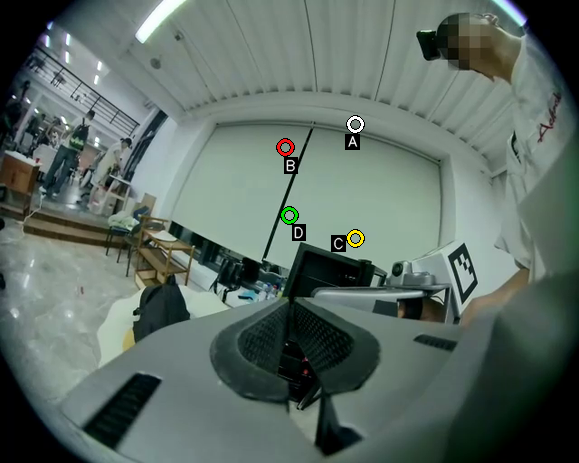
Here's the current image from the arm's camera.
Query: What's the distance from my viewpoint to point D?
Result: 1.38 m
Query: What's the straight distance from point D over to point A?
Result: 1.40 m
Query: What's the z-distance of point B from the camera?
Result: 1.55 m
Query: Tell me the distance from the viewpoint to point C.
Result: 1.22 m
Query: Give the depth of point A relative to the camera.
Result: 1.33 m
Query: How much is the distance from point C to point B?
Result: 1.34 m
